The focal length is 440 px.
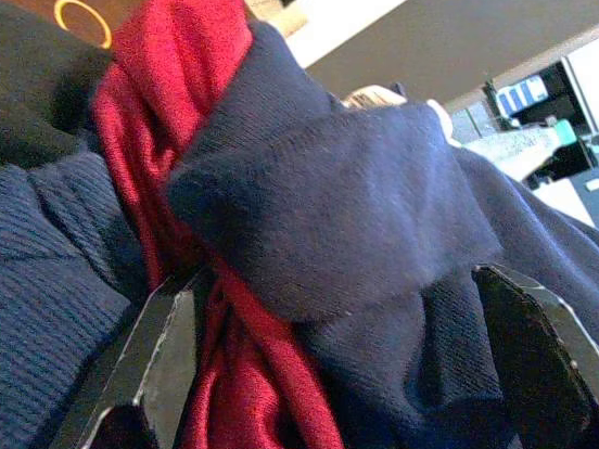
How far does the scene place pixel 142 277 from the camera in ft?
0.319

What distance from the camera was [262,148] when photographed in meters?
0.084

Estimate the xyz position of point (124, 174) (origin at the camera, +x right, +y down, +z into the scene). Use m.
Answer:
(-0.038, -0.011, 0.097)

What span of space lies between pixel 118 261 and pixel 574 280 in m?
0.123

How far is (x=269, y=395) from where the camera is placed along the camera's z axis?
8.7 centimetres

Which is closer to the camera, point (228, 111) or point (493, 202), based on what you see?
point (228, 111)

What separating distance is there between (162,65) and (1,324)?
0.189ft

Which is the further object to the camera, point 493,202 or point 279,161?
point 493,202

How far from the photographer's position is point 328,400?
0.087m

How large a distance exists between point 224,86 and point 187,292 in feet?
0.142

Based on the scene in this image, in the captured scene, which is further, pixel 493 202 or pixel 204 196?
pixel 493 202

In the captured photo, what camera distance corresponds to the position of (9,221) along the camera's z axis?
86mm

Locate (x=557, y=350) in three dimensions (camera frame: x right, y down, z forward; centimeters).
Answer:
(4.4, 2.2, 7.4)

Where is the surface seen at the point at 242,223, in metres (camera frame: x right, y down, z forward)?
(-0.011, 0.000, 0.087)

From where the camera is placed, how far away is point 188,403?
0.288 feet

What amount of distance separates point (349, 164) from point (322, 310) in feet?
0.097

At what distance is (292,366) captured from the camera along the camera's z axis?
0.283 feet

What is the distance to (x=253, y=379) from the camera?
0.286 feet

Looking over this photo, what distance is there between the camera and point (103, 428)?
65mm

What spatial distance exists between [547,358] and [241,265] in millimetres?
59

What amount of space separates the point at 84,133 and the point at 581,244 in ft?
0.502
